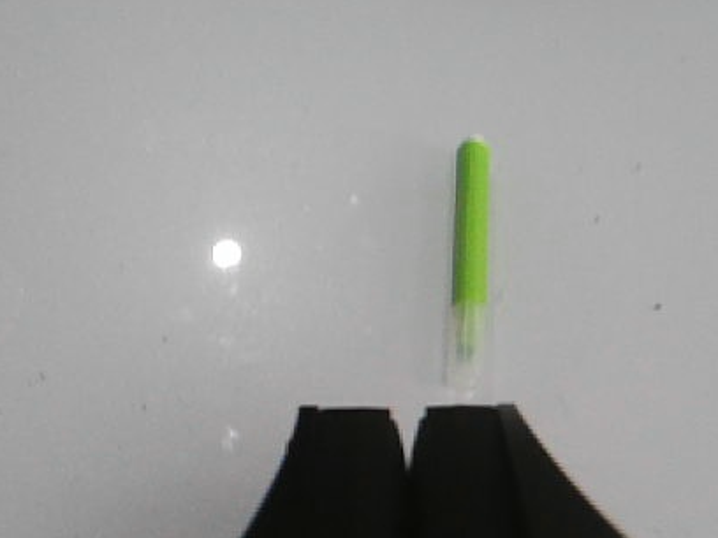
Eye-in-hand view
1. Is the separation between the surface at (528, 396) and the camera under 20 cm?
no
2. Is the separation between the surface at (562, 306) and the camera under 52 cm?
yes
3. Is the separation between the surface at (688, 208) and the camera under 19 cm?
no
